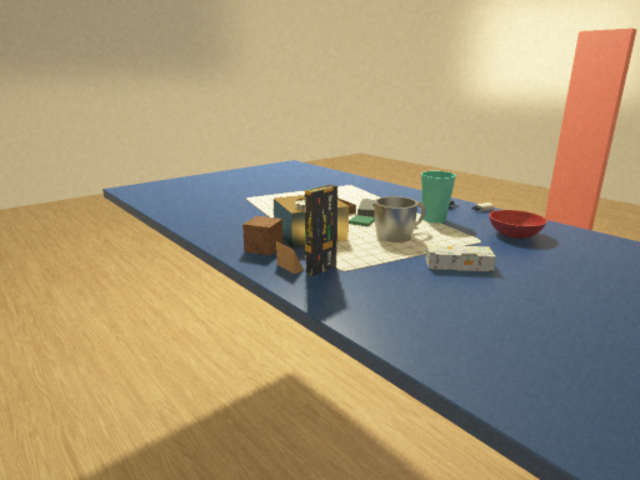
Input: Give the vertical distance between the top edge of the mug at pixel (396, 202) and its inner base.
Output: Approx. 0.070 m
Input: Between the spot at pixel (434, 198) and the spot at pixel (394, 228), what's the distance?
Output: Approx. 0.174 m
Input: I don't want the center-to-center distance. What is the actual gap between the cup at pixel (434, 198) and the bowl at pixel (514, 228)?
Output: Approx. 0.096 m
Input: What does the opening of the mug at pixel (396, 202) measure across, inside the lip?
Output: Approx. 0.084 m
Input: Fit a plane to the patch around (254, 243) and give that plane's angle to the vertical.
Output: Approx. 0°
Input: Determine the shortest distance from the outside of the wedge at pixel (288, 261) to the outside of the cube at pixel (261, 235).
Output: Approx. 0.044 m
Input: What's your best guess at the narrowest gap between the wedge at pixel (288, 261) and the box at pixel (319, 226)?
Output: Approx. 0.013 m
